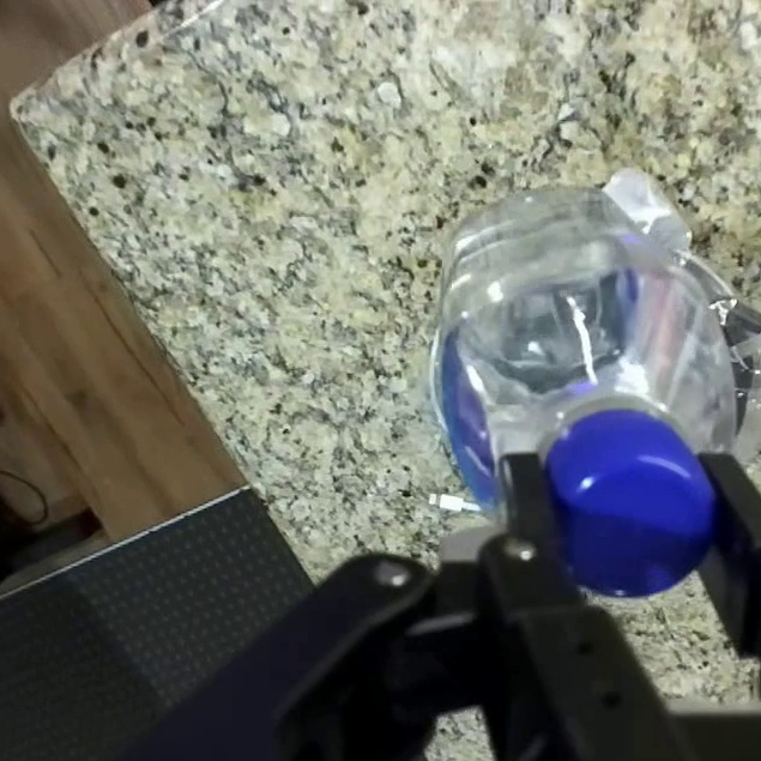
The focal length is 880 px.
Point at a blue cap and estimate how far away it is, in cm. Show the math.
Location: (634, 493)
Edge pixels: (615, 410), (654, 592)
Span in pixels = √((654 - 615)² + (592 - 410)²) = 186 px
Physical span ≈ 3.4 cm
Distance = focal length · physical span / span in pixels = 880 · 3.4 / 186 = 16.1 cm
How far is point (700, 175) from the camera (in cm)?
41.3
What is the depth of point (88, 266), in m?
1.286
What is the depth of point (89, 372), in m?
1.345
